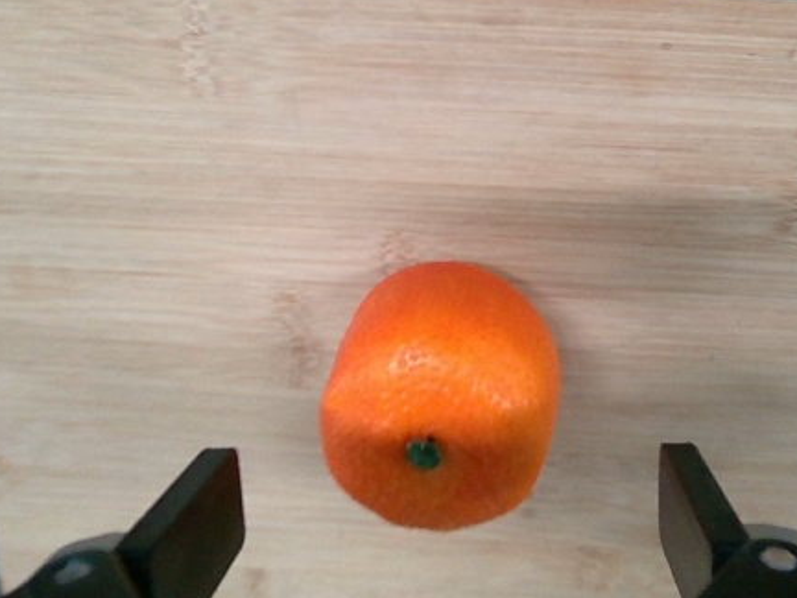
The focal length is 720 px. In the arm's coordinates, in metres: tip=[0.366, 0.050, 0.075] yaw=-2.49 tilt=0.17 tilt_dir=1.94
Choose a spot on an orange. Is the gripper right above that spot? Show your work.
Orange: at (441, 394)
Where the gripper would land: (459, 458)
Offset right in the picture ≈ -0.004 m
Offset up in the picture ≈ 0.017 m
Picture right, in the arm's axes = (cos(yaw), sin(yaw)) = (cos(-2.49), sin(-2.49)) = (-0.795, -0.606)
Picture up, in the arm's axes = (-sin(yaw), cos(yaw)) = (0.606, -0.795)
Move = offset right · picture right + offset up · picture up = -0.004 · (-0.795, -0.606) + 0.017 · (0.606, -0.795) = (0.013, -0.011) m
Target = tip + move = (0.366, 0.050) + (0.013, -0.011) = (0.379, 0.039) m
Distance to move = √(0.013² + (-0.011)²) = 0.017 m
Lined up (within 0.02 m)? 0.017 < 0.02, so yes
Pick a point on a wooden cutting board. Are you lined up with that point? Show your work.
Wooden cutting board: at (740, 194)
Where the gripper would land: (459, 458)
Offset right in the picture ≈ 0.080 m
Offset up in the picture ≈ 0.054 m
Picture right, in the arm's axes = (cos(yaw), sin(yaw)) = (cos(-2.49), sin(-2.49)) = (-0.795, -0.606)
Picture up, in the arm's axes = (-sin(yaw), cos(yaw)) = (0.606, -0.795)
Move = offset right · picture right + offset up · picture up = 0.080 · (-0.795, -0.606) + 0.054 · (0.606, -0.795) = (-0.031, -0.091) m
Target = tip + move = (0.366, 0.050) + (-0.031, -0.091) = (0.335, -0.041) m
Distance to move = √((-0.031)² + (-0.091)²) = 0.096 m
Lined up (within 0.02 m)? 0.096 ≥ 0.02, so no
